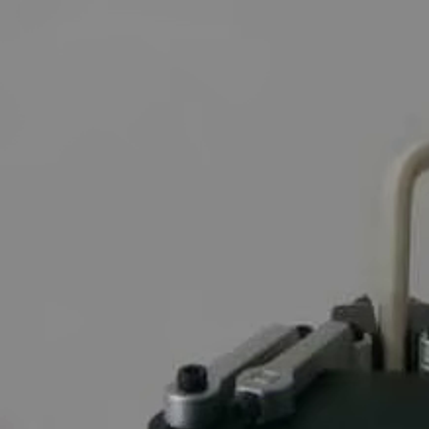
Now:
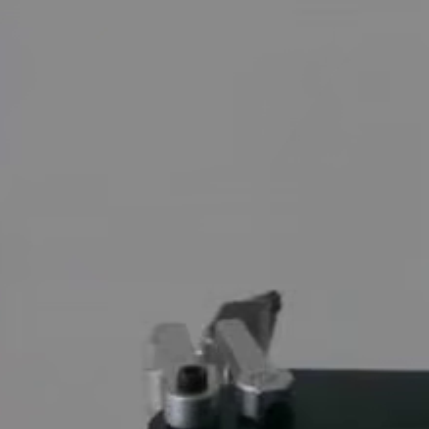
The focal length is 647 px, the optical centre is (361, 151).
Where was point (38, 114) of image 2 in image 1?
[34, 17]
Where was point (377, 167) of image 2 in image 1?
[387, 56]
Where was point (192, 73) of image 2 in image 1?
out of view
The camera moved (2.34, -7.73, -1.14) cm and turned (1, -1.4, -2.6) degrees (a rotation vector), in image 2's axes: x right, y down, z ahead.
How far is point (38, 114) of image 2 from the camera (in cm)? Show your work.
Match in image 1: (34, 17)
Lens distortion: small
Without the rotation = (34, 17) rotated by (-1, 1.4, 2.6) degrees = (61, 16)
Shift in y = 16 - 114 = -98 px
Pixels from centre = 16 - 151 = -135 px
Depth = (focal length * move down - pixels from centre * move ahead) / shift = (647 * (-7.73) - (-135) * (-1.14)) / (-98) = (-5001.31 - 153.9) / (-98) = -5155.21 / (-98) = 52.6 cm
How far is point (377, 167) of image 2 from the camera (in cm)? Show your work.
Match in image 1: (387, 56)
Lens distortion: small
Without the rotation = (387, 56) rotated by (-1, 1.4, 2.6) degrees = (407, 69)
Shift in y = 69 - 167 = -98 px
Pixels from centre = 69 - 151 = -82 px
Depth = (focal length * move down - pixels from centre * move ahead) / shift = (647 * (-7.73) - (-82) * (-1.14)) / (-98) = (-5001.31 - 93.48) / (-98) = -5094.79 / (-98) = 52.0 cm
